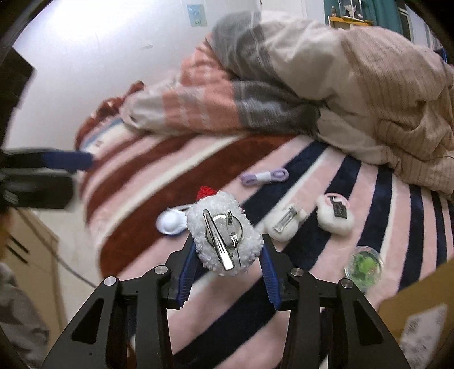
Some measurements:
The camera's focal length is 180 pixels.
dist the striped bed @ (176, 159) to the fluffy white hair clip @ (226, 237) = 22 cm
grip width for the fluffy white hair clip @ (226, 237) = 4 cm
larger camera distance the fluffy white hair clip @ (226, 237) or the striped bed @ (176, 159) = the striped bed
